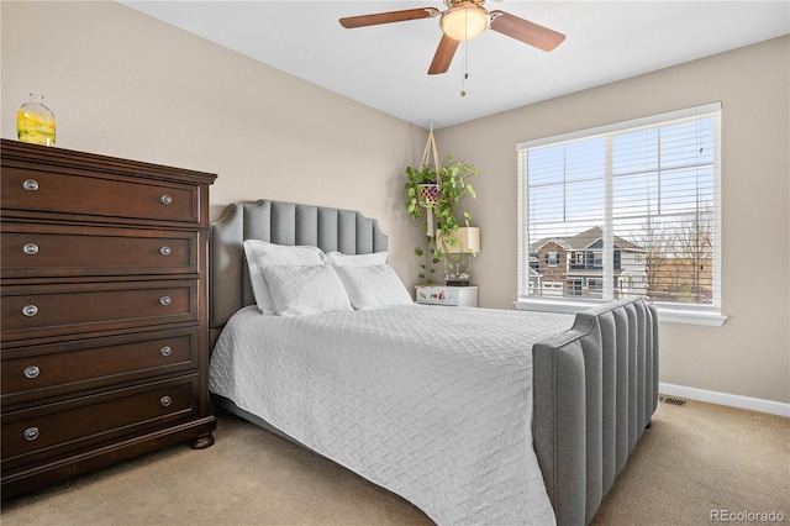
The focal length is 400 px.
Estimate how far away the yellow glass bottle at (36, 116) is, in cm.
185.7
